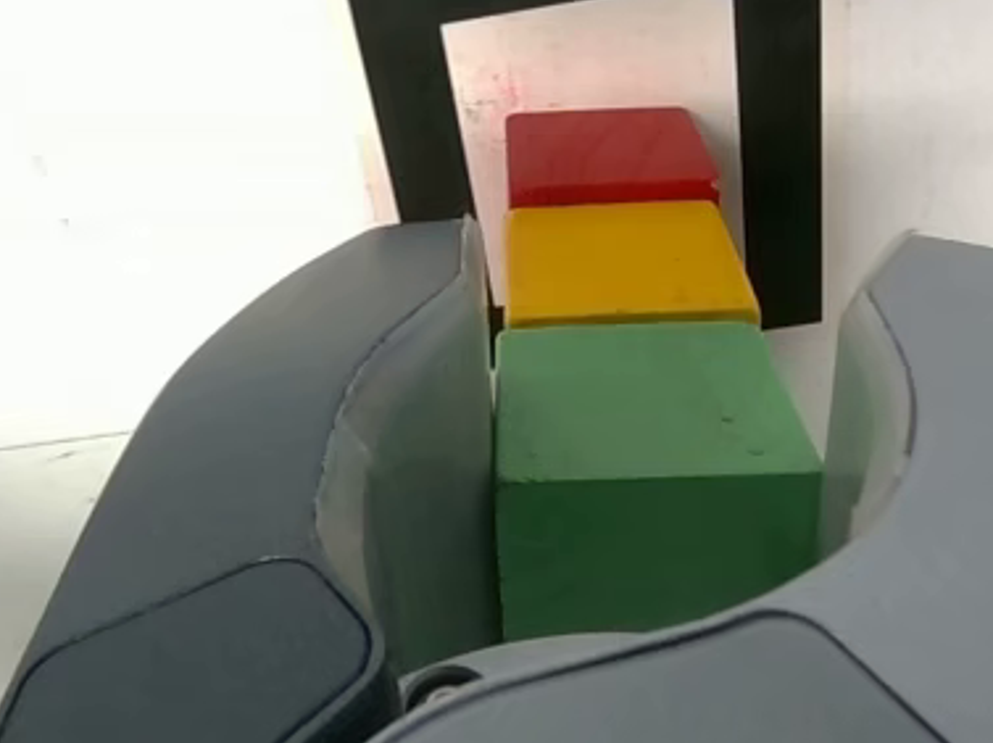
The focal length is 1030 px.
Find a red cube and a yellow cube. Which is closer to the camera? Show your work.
Red cube: at (609, 156), depth ≈ 20.6 cm
Yellow cube: at (625, 267), depth ≈ 17.0 cm
Comparison: 17.0 < 20.6
Answer: yellow cube
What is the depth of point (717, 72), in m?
0.22
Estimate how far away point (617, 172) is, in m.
0.20
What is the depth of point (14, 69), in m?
0.22
